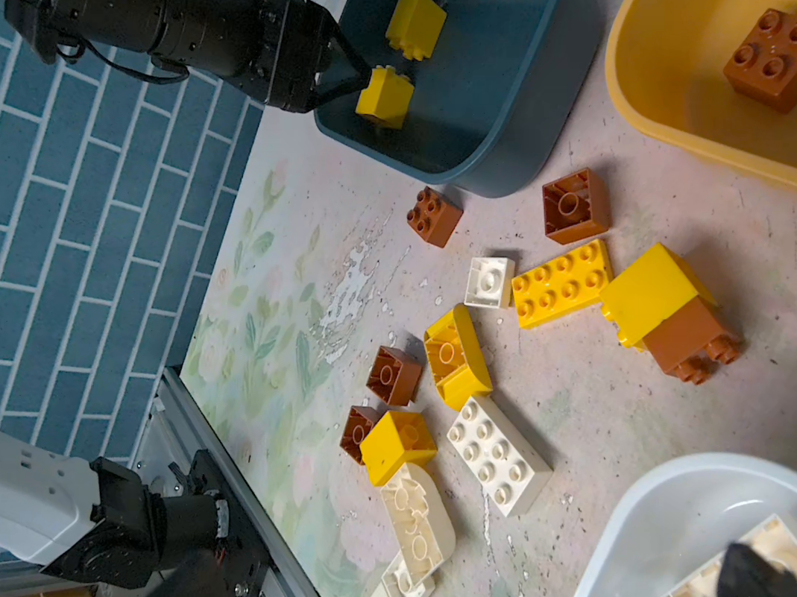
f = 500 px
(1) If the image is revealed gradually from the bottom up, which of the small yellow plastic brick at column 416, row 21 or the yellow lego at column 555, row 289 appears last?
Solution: the small yellow plastic brick
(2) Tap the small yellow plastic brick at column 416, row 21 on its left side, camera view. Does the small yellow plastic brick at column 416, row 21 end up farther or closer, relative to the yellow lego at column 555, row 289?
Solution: closer
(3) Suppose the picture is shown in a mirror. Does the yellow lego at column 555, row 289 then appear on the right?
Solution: no
